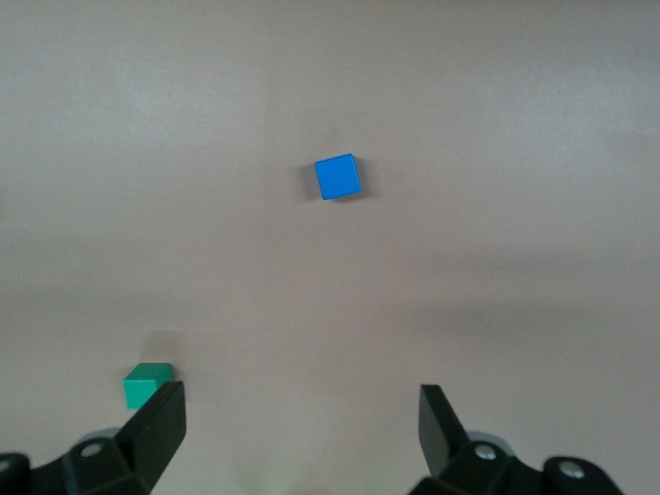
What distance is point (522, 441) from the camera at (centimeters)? 64.6 centimeters.
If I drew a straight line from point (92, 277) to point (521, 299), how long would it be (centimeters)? 63.8 centimeters.
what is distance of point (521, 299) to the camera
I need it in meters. 0.592 meters.
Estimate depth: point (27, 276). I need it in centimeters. 58.6 centimeters.
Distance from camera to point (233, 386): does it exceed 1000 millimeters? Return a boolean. False
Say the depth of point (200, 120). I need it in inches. 21.2 inches.
